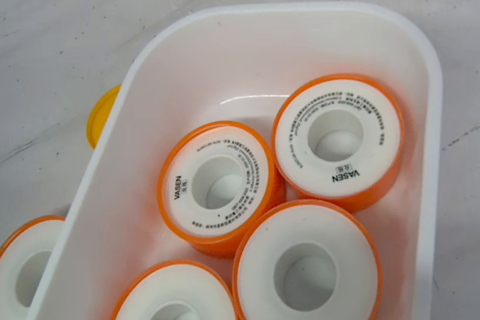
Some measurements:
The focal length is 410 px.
Before I pick it up, is the orange-white spool located at column 339, row 131 wider than 100 millimeters? Return a boolean.
Answer: false
Looking at this photo, what's the depth of the orange-white spool located at column 339, row 131 (mm)?
Answer: 233 millimeters
